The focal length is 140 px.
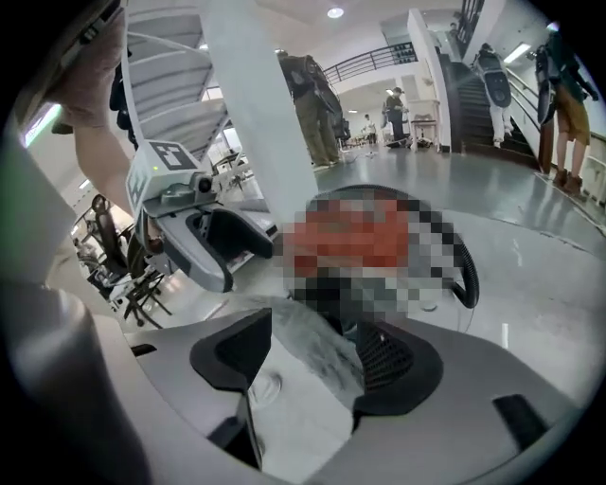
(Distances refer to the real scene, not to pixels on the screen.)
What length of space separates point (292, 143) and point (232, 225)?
26.34 inches

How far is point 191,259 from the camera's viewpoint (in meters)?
0.10

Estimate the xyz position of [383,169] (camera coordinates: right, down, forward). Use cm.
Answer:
(61.8, -61.0, 103.7)

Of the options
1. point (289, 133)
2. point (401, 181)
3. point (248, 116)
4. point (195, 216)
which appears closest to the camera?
point (195, 216)

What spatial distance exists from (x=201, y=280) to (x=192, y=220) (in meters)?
0.07

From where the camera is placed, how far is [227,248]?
17.7 cm

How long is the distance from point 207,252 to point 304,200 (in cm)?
73.2

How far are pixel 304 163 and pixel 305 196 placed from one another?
0.603 feet

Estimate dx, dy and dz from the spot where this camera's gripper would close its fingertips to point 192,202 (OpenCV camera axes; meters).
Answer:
(-0.131, -0.100, 0.031)

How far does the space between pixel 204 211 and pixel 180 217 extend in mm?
39

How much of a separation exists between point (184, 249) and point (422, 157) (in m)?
1.91

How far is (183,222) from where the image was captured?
0.382 ft

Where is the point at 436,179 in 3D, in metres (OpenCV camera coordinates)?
(0.747, -0.369, 0.632)

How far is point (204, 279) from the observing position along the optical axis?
0.320 ft

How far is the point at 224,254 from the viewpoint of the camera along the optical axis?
7.02 inches

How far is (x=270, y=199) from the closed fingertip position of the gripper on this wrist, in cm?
73.8

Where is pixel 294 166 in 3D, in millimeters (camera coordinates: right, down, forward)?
(-82, -397, 690)

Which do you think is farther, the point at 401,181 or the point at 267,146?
the point at 401,181

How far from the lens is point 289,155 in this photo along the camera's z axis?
65.2cm

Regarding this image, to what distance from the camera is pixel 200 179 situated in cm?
14.0

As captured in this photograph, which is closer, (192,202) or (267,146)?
(192,202)

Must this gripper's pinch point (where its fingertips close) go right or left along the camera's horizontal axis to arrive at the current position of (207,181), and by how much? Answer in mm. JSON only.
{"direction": "left", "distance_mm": 122}

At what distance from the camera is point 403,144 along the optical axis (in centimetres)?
209.0

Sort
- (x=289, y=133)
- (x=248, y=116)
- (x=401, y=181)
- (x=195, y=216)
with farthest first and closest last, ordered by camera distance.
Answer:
(x=401, y=181)
(x=289, y=133)
(x=248, y=116)
(x=195, y=216)

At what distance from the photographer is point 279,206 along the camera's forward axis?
0.76 metres

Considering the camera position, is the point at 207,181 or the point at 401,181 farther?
the point at 401,181
